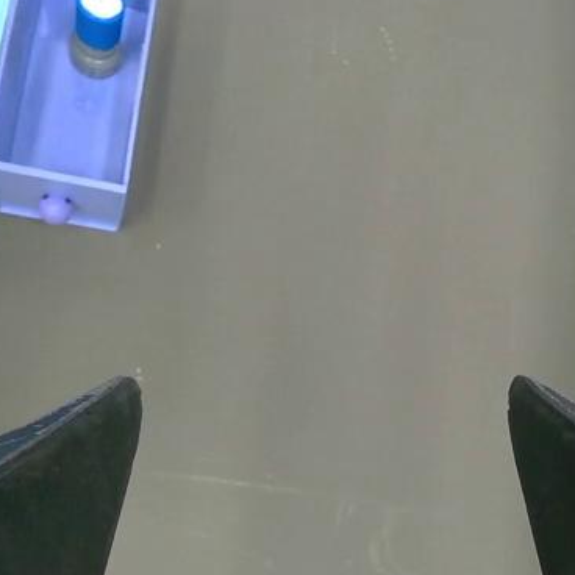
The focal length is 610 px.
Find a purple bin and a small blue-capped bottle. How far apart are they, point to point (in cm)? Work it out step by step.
Purple bin: pixel (55, 152), depth: about 39.7 cm
Small blue-capped bottle: pixel (97, 53), depth: about 38.9 cm
Difference across the image: about 6.8 cm
Depth difference = 39.7 - 38.9 = 0.8 cm
Total distance = sqrt(difference across the image^2 + depth difference^2) = sqrt(6.8^2 + 0.8^2) = 6.8 cm
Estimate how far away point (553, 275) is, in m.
0.518
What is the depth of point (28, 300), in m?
0.379
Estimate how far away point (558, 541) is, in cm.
11.5
